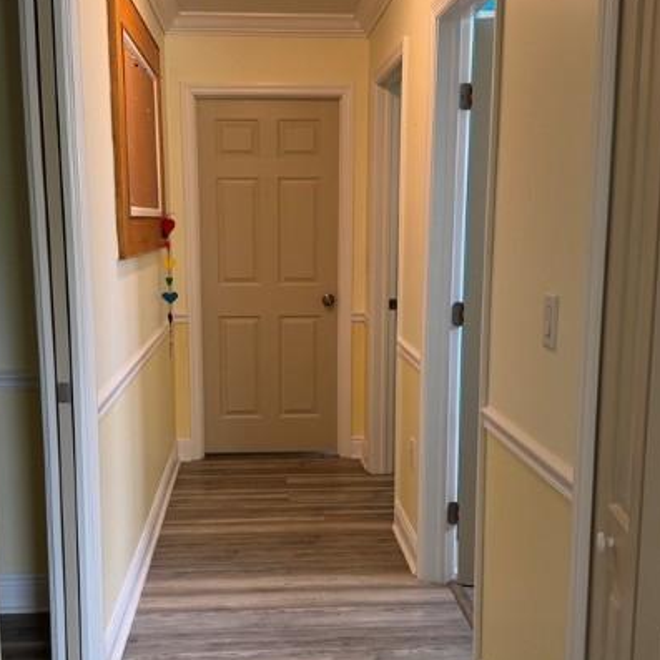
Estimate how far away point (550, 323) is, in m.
1.730
